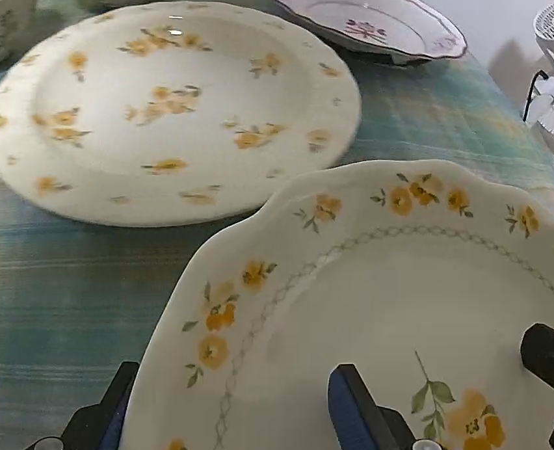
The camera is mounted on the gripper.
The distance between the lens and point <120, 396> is 8.7cm.
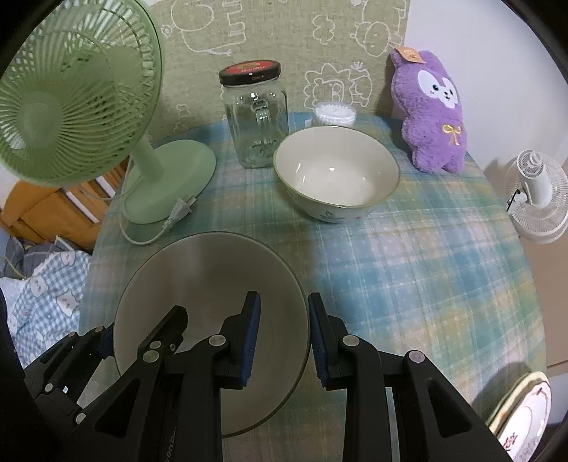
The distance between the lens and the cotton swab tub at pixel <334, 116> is 23.4cm.
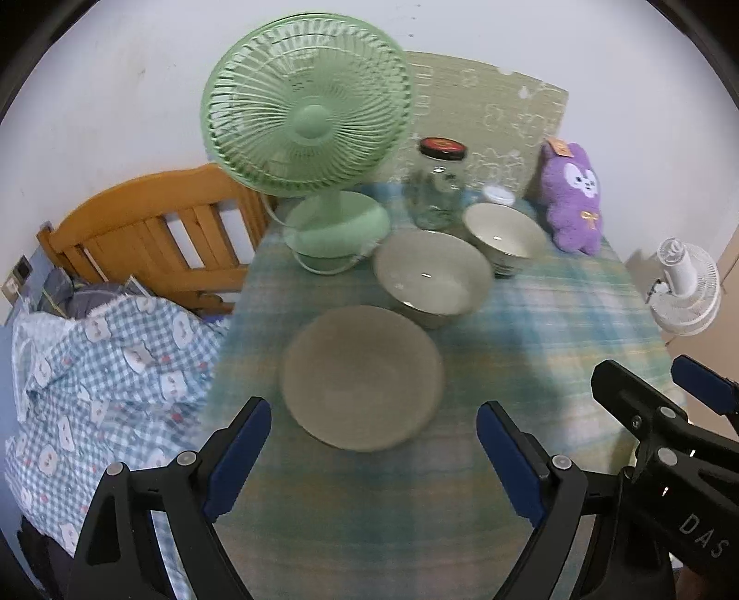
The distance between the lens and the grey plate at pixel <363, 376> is 24.1cm.
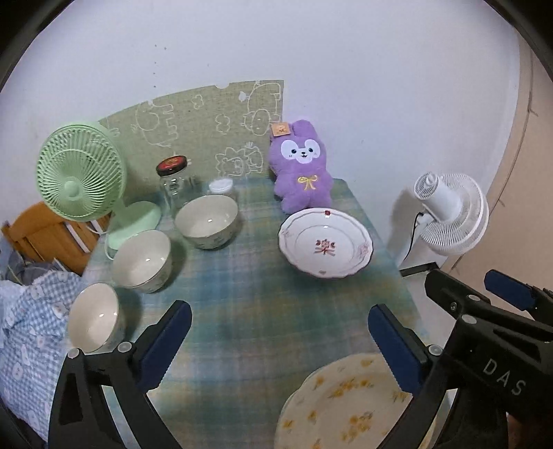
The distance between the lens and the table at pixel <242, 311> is 31.9cm.
